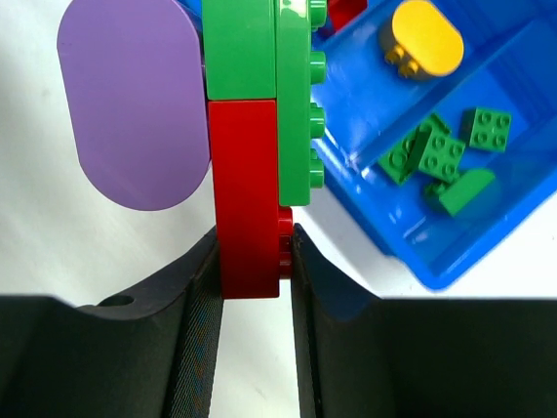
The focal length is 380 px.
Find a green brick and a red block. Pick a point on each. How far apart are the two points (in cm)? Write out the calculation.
Green brick: pixel (237, 0), depth ≈ 9.7 cm
Red block: pixel (252, 223), depth ≈ 11.6 cm
Difference across the image ≈ 5.9 cm
Depth difference = 11.6 − 9.7 = 1.9 cm
Straight-line distance = √(difference across the image² + depth difference²) = √(5.9² + 1.9²) = 6.2 cm
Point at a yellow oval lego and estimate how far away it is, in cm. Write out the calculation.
Position in the image: (423, 42)
Opposite edges: (393, 15), (450, 72)
Size in pixels = √((450 − 393)² + (72 − 15)²) = 81 px
Actual size ≈ 6.1 cm
Depth = focal length × actual size / size in pixels = 380 × 6.1 / 81 = 28.6 cm
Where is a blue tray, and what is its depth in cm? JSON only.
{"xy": [519, 15], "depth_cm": 27.5}
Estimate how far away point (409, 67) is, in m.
0.29
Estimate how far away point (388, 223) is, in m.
0.24
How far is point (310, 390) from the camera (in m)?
0.07
